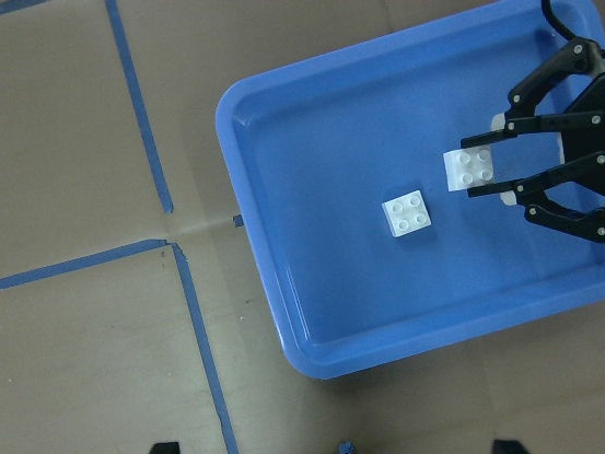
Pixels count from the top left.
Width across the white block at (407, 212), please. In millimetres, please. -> 34 mm
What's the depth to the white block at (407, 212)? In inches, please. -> 17.4 in
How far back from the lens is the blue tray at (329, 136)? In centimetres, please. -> 45.8 cm
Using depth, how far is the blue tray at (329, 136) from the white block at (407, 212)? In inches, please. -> 3.9 in
